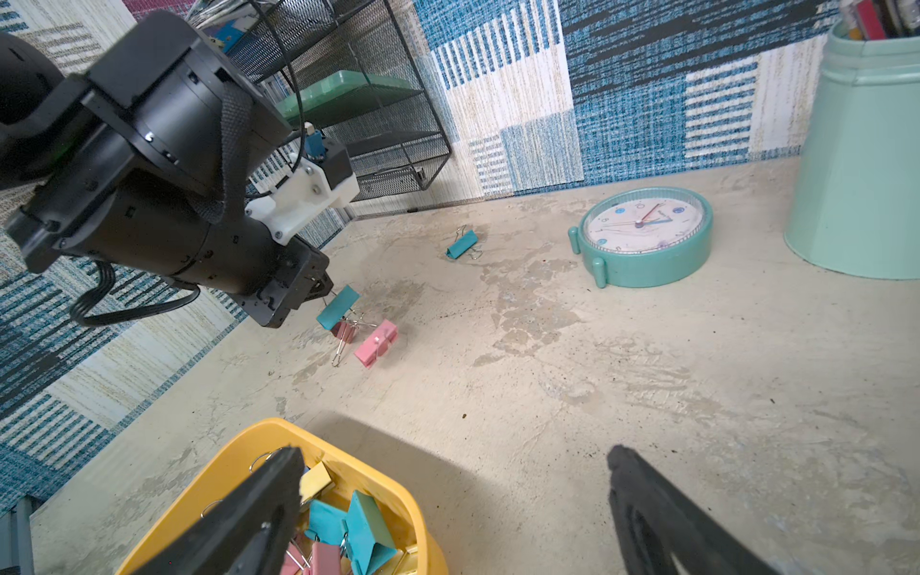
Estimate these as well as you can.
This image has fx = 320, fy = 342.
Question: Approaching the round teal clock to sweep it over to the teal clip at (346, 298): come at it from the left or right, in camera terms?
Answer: Right

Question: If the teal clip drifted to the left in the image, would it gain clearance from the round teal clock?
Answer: Yes

